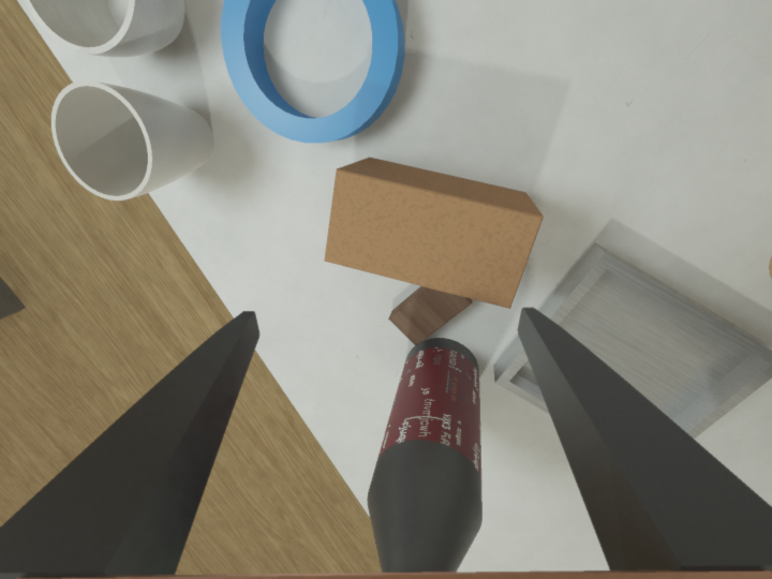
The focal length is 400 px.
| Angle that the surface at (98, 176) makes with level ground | 86 deg |
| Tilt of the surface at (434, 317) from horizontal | 0 deg |
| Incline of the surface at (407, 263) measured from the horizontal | 0 deg |
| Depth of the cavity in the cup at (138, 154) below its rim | 7cm |
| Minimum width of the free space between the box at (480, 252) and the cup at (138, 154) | 10cm |
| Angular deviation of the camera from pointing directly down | 25 deg |
